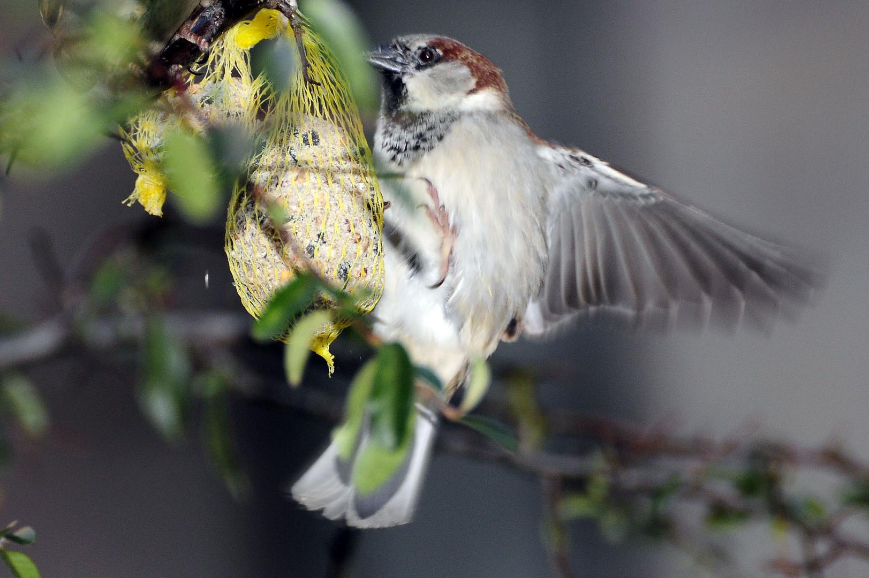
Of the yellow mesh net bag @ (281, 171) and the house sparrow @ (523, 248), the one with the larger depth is the house sparrow.
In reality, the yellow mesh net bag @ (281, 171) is 7 centimetres wide.
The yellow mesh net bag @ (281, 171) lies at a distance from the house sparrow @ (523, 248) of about 12 centimetres.
